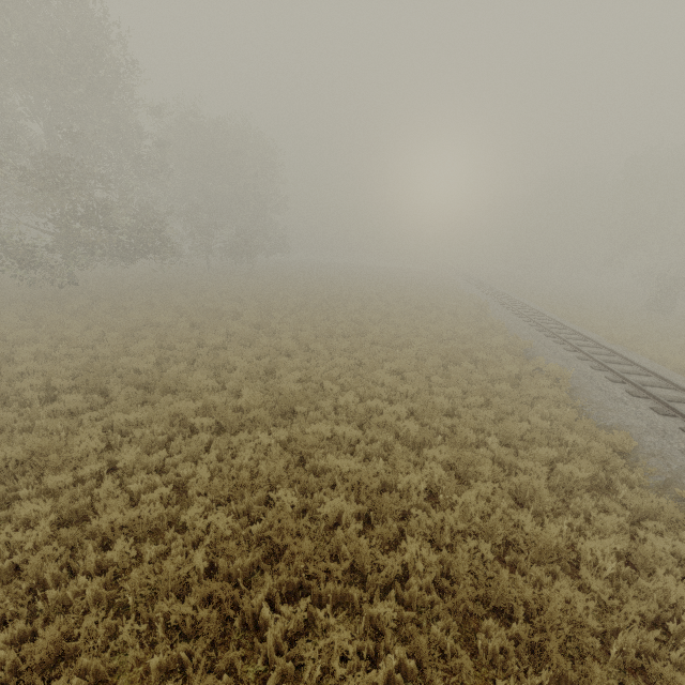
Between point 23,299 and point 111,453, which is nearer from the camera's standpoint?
point 111,453

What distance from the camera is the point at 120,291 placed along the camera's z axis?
2327 centimetres

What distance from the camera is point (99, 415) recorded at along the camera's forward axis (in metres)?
8.79

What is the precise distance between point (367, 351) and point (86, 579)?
1128 centimetres

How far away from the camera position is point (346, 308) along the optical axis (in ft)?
74.8

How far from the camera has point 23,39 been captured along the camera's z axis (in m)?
16.7

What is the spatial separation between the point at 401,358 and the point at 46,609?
39.4 feet

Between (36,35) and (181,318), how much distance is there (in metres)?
16.8

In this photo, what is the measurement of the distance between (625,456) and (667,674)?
5824 millimetres

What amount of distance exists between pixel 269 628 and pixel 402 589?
2.04m

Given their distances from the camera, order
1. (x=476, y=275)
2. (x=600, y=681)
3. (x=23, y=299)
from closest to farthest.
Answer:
(x=600, y=681)
(x=23, y=299)
(x=476, y=275)

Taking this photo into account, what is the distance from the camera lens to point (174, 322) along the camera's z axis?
57.2 feet

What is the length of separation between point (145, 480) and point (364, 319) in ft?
48.3

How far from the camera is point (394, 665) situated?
3.98 metres

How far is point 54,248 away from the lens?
2034 centimetres

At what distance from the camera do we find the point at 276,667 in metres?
3.93

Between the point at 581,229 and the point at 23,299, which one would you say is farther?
the point at 581,229

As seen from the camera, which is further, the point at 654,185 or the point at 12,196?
the point at 654,185

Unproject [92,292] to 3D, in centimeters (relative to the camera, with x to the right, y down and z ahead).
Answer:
(-1565, -312, 2145)

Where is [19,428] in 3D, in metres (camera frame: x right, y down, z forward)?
(-7.53, 2.01, 7.99)

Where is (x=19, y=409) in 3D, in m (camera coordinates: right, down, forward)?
(-8.27, 1.72, 8.78)

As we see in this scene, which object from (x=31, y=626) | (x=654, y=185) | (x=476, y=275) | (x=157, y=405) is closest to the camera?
(x=31, y=626)
